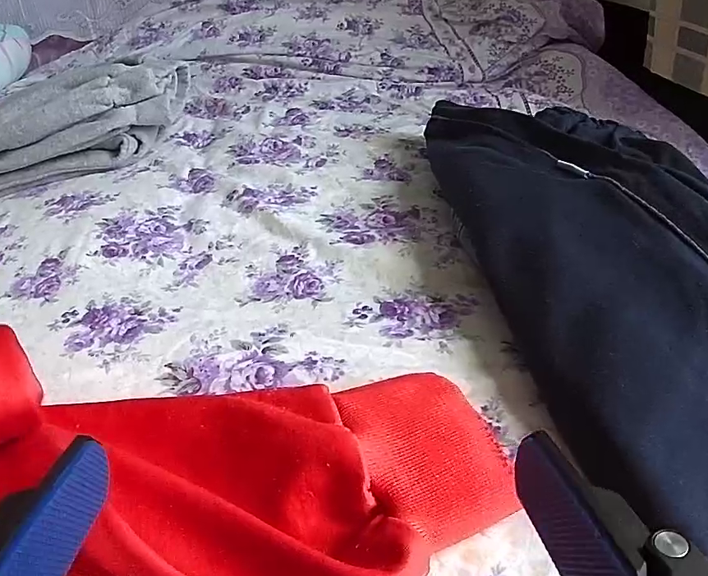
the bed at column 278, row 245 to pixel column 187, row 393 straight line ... 12.9 cm.
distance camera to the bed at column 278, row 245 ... 32.0 cm.
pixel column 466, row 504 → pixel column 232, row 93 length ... 53.9 cm.
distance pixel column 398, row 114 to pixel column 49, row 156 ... 36.6 cm.
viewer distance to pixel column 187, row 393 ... 21.8 cm.
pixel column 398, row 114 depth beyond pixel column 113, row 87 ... 15.1 cm.
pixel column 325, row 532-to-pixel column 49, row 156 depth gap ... 22.1 cm.
